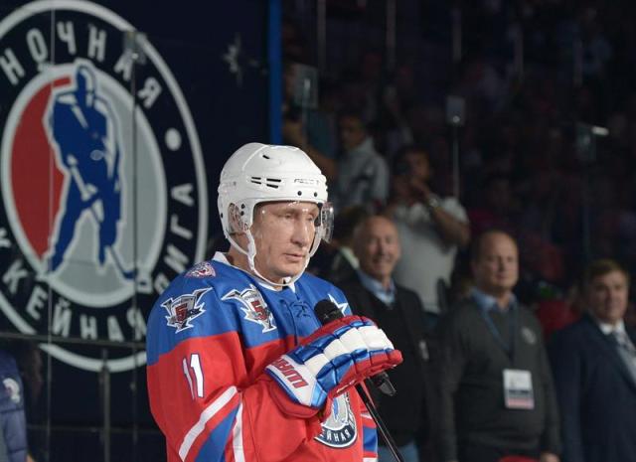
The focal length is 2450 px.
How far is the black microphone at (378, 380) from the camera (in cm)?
514.0
